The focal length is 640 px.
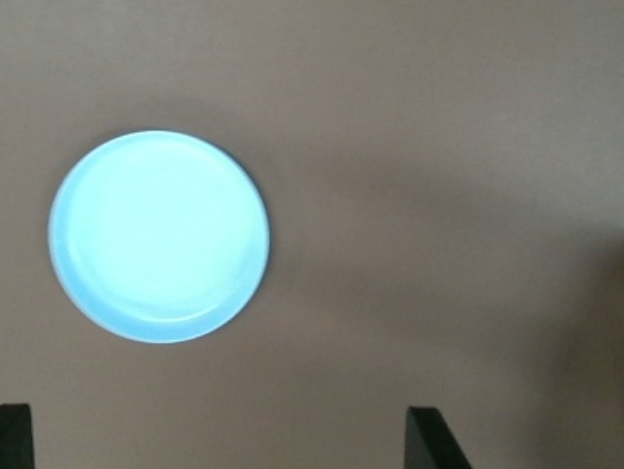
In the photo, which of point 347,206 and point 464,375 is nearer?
point 347,206

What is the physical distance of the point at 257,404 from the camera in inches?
23.33

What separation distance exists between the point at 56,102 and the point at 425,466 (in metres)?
0.482

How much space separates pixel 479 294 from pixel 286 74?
10.24 inches

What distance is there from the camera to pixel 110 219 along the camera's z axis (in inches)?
21.29

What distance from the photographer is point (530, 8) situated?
1.749 feet

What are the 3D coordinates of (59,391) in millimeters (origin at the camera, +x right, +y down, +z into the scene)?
(-235, 146, 577)

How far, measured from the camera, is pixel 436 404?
0.604 meters

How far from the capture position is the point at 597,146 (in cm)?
56.2

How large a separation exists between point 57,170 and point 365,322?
304 millimetres

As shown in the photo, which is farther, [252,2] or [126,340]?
[126,340]

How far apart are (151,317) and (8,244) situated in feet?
0.468

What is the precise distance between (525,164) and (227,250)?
0.268 metres

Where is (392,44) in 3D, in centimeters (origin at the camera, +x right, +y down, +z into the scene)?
(6.7, -15.9, 53.1)

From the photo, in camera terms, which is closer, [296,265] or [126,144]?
[126,144]

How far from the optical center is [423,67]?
537 mm

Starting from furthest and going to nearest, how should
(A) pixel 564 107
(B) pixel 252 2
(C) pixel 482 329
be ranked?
(C) pixel 482 329 → (A) pixel 564 107 → (B) pixel 252 2

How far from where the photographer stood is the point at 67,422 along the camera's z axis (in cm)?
58.4

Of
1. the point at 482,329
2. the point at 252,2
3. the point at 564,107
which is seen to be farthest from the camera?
the point at 482,329

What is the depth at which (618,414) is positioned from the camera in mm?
618

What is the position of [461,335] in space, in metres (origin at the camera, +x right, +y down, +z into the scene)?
(0.134, 0.091, 0.591)

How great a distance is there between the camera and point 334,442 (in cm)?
60.6

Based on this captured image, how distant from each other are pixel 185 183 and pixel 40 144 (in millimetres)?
131
